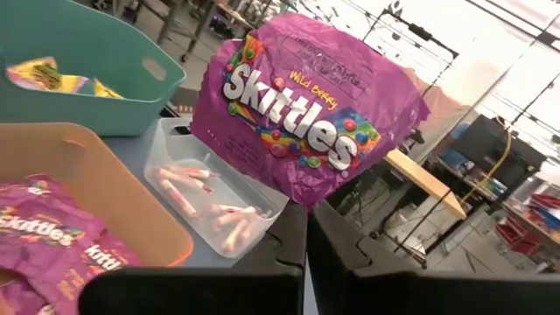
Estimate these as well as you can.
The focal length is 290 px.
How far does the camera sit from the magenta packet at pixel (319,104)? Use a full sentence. Seen from the camera, the magenta packet at pixel (319,104) lies at a depth of 10.1 cm.
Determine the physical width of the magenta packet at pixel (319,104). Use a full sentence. Edge to edge, the magenta packet at pixel (319,104) spans 7.4 cm.
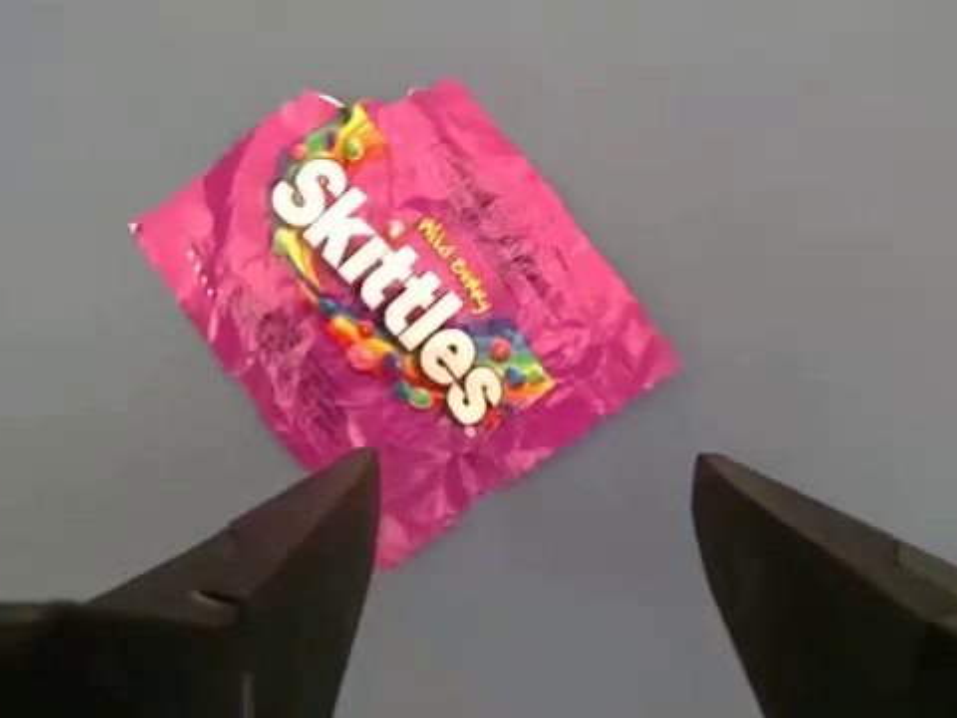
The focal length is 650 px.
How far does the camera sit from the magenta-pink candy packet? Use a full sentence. Seen from the camera, the magenta-pink candy packet lies at a depth of 13.1 cm.
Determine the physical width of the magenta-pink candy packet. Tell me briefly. Edge to edge, the magenta-pink candy packet spans 7.5 cm.
